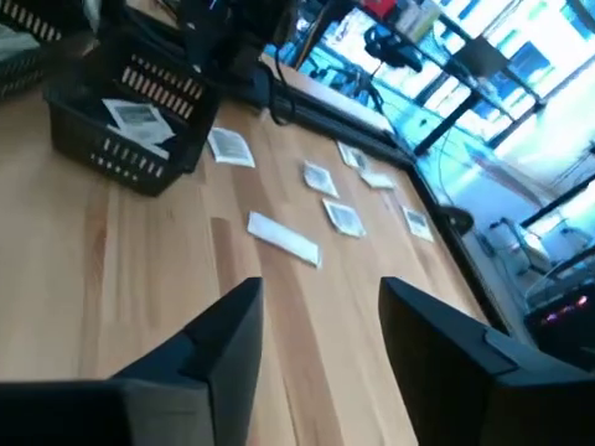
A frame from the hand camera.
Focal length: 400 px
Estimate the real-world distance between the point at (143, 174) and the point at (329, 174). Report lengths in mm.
289
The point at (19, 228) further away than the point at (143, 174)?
Nope.
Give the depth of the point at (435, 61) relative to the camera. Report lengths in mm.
2511
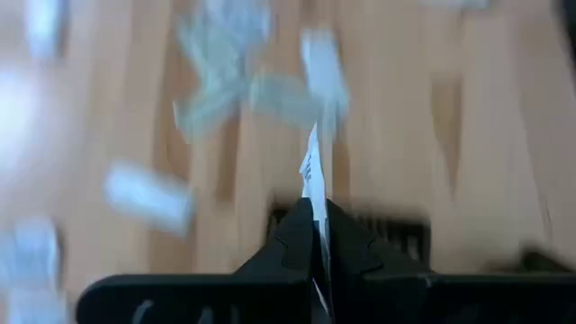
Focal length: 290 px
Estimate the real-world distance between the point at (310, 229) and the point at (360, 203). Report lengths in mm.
190
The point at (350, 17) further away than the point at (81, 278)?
Yep.
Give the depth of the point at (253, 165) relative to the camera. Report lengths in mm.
272
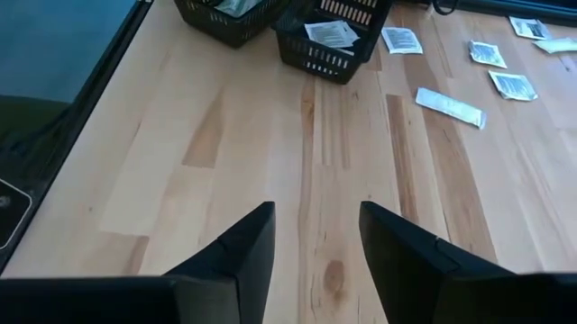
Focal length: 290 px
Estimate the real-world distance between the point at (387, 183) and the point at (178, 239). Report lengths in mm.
202
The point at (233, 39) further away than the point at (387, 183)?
Yep.
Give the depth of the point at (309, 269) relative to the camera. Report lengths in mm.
243
